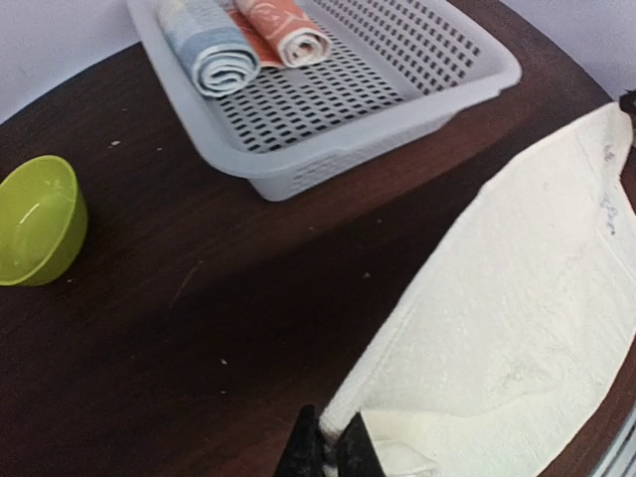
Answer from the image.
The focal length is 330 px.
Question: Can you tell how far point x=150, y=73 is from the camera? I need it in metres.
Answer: 0.319 metres

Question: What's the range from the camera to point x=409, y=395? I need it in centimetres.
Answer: 20.0 centimetres

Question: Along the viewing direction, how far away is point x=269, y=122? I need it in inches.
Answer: 11.4 inches

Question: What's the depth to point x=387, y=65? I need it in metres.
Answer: 0.323 metres

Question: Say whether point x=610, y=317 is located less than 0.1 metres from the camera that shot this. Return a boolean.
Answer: false

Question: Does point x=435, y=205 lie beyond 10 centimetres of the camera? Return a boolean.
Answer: true

